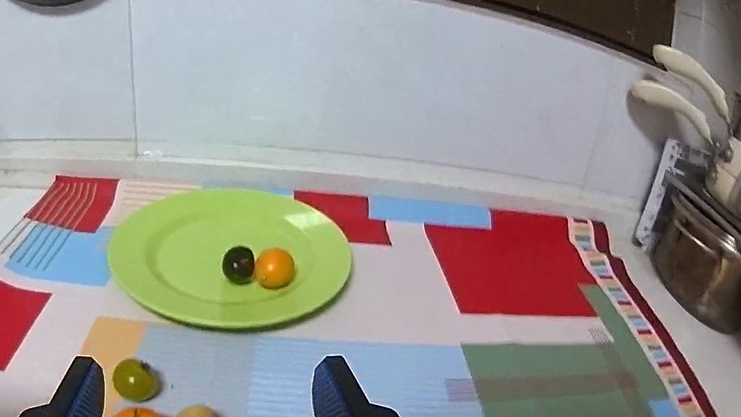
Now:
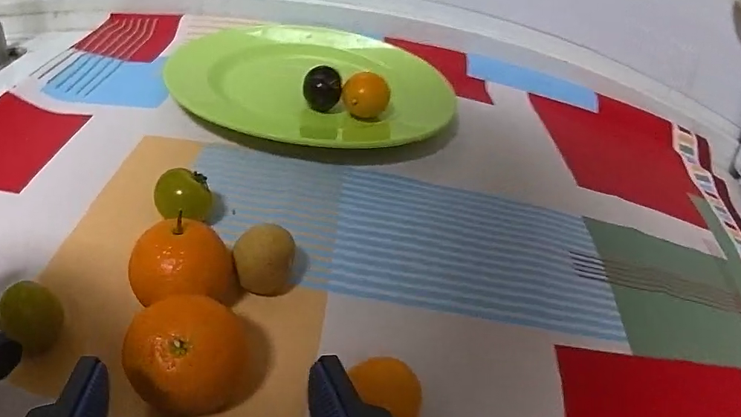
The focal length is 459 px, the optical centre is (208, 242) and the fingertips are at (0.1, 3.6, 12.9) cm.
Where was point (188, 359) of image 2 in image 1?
out of view
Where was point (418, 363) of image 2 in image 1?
out of view
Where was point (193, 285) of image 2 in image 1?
out of view
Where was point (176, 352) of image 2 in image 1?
out of view
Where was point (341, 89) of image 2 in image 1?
[253, 265]
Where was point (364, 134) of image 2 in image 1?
[273, 308]
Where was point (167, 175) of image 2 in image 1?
[121, 365]
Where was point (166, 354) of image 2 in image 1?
out of view
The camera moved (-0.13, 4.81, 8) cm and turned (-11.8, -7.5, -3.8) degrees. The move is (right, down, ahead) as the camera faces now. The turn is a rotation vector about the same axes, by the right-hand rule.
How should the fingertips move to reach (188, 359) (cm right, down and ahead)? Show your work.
Same point in image 1: out of view, so can't triangulate
Estimated depth ≈ 13.3 cm
Right of the camera = (x − centre x) × depth / focal length = (188 − 208) × 13.3 / 459 = -0.6 cm
Down from the camera = (y − centre y) × depth / focal length = (359 − 242) × 13.3 / 459 = 3.4 cm
Offset = (right, down, depth) − fingertips = (-0.6, 3.4, 13.3) − (0.1, 3.6, 12.9) = (-0.7, -0.2, 0.4) cm
Would the fingertips close on that exact spot? yes
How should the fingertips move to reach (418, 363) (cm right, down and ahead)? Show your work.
Same point in image 1: out of view, so can't triangulate
Estimated depth ≈ 16.2 cm
Right of the camera ≈ 8.3 cm
Down from the camera ≈ 4.7 cm
Offset = (right, down, depth) − fingertips = (8.3, 4.7, 16.2) − (0.1, 3.6, 12.9) = (8.2, 1.1, 3.3) cm
Would the fingertips close on that exact spot? no
